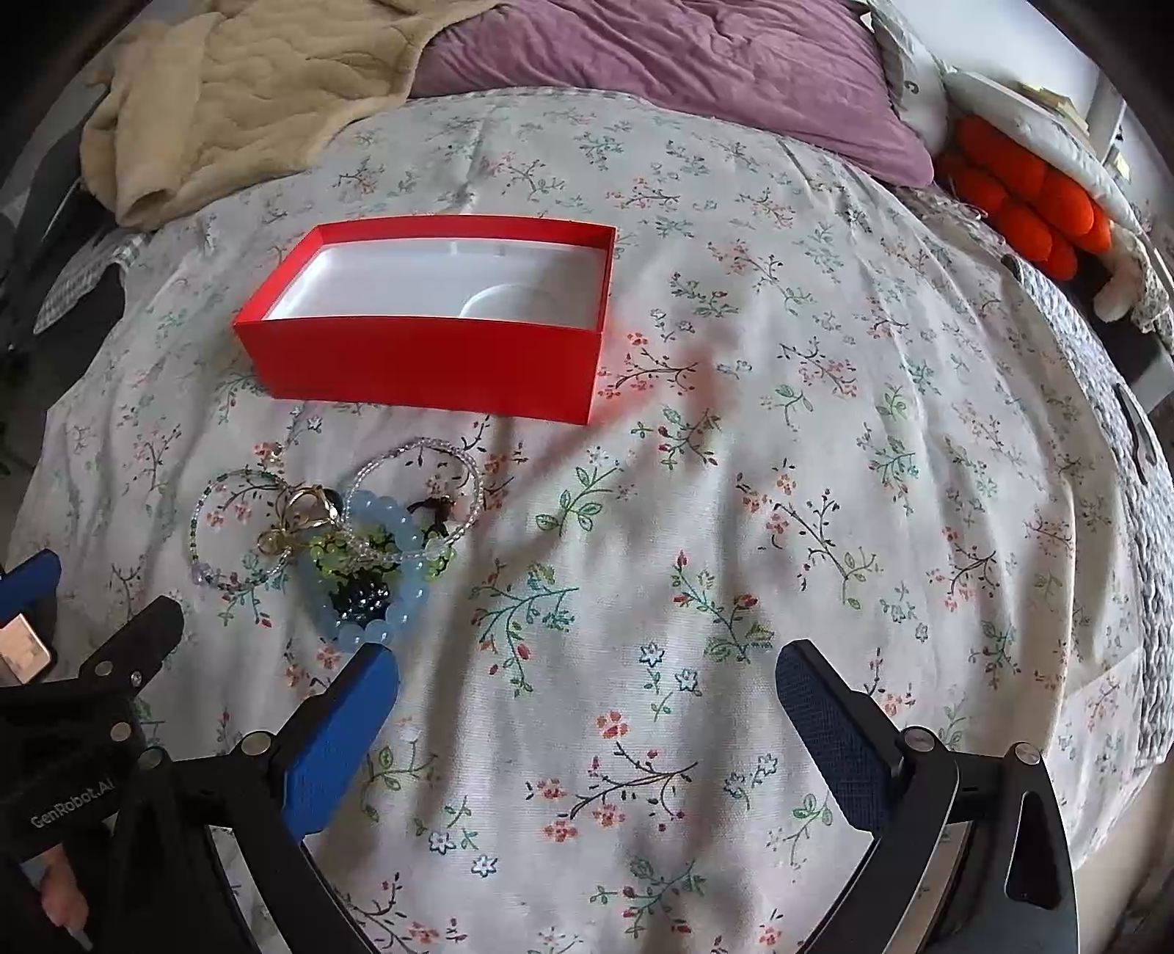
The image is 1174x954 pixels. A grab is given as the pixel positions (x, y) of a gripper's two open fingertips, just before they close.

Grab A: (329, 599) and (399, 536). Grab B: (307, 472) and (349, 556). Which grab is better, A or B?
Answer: B

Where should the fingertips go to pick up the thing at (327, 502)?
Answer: [[288, 545], [352, 486]]

